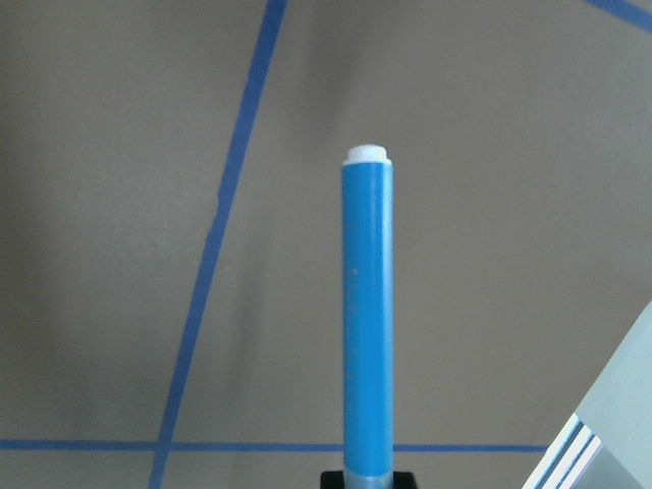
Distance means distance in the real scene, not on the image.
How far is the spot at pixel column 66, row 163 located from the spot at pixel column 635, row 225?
Close to 41.7 cm.
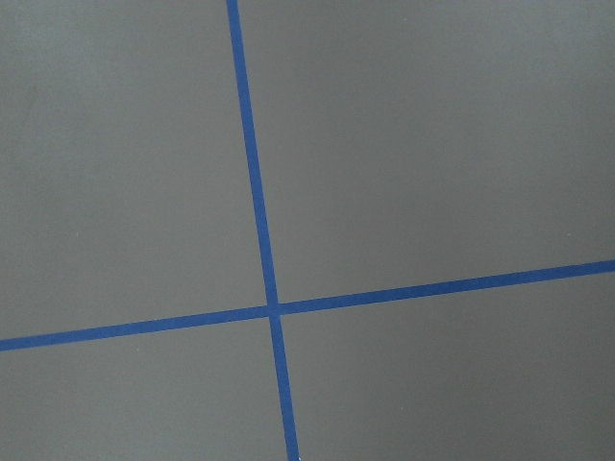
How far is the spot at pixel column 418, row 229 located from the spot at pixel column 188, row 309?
Close to 21.4 cm.
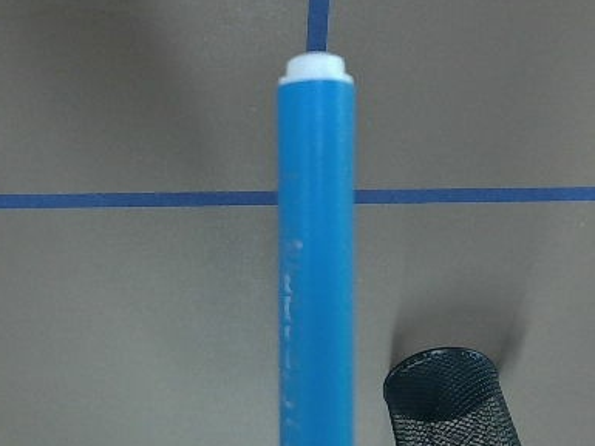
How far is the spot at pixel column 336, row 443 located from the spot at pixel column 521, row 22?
Close to 28.5 cm.
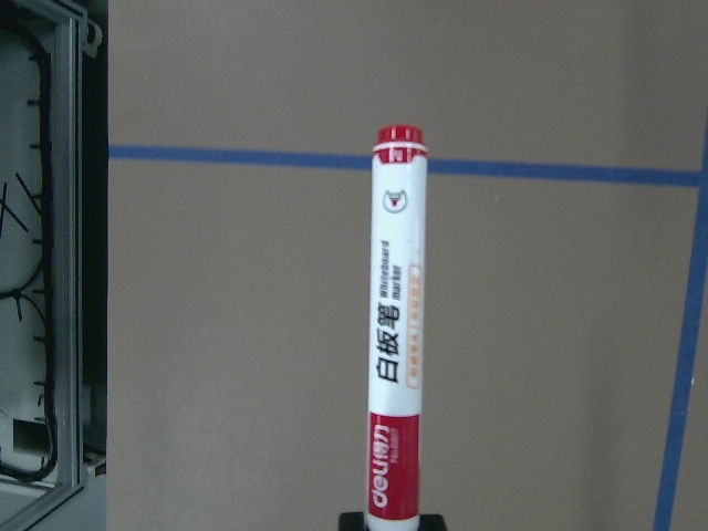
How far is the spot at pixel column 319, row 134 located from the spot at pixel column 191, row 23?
Close to 11.7 cm.
